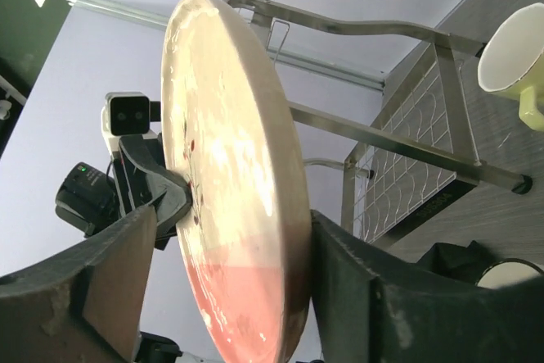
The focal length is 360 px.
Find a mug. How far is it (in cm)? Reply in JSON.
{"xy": [531, 68], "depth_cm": 29.9}
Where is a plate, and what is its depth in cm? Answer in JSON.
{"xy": [211, 123], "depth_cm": 21.3}
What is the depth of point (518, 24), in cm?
33.2
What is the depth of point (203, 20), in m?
0.185
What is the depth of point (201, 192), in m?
0.240
